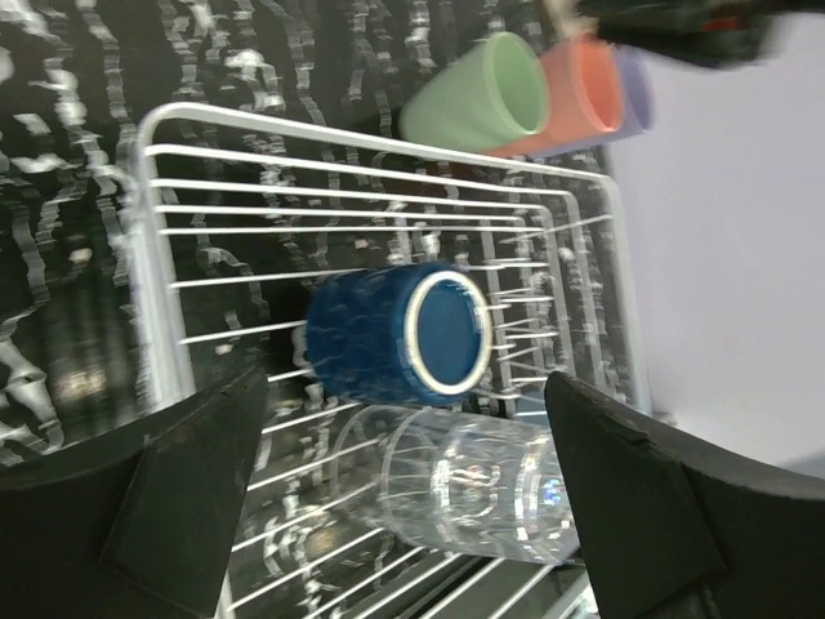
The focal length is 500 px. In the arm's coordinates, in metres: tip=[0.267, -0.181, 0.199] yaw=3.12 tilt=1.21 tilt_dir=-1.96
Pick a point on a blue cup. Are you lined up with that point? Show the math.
Blue cup: pixel (396, 334)
Where the gripper would land if lowered vertically: (175, 391)
Error right in the image ~ 0.069 m
Error up in the image ~ 0.030 m
Image right, in the arm's axes = (cos(yaw), sin(yaw)) = (cos(3.12), sin(3.12)) = (-1.000, 0.022)
Image up, in the arm's axes = (-sin(yaw), cos(yaw)) = (-0.022, -1.000)
Move = error right * image right + error up * image up = 0.069 * (-1.000, 0.022) + 0.030 * (-0.022, -1.000) = (-0.070, -0.028) m
Target = tip + move = (0.267, -0.181) + (-0.070, -0.028) = (0.197, -0.209) m
Distance to move = sqrt((-0.070)**2 + (-0.028)**2) = 0.075 m
Lined up (within 0.02 m)? 0.075 >= 0.02, so no
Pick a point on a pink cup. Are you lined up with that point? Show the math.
Pink cup: pixel (591, 70)
Where the gripper would land if lowered vertically: (175, 391)
Error right in the image ~ 0.288 m
Error up in the image ~ 0.296 m
Image right, in the arm's axes = (cos(yaw), sin(yaw)) = (cos(3.12), sin(3.12)) = (-1.000, 0.022)
Image up, in the arm's axes = (-sin(yaw), cos(yaw)) = (-0.022, -1.000)
Move = error right * image right + error up * image up = 0.288 * (-1.000, 0.022) + 0.296 * (-0.022, -1.000) = (-0.295, -0.290) m
Target = tip + move = (0.267, -0.181) + (-0.295, -0.290) = (-0.028, -0.471) m
Distance to move = sqrt((-0.295)**2 + (-0.290)**2) = 0.414 m
Lined up (within 0.02 m)? 0.414 >= 0.02, so no
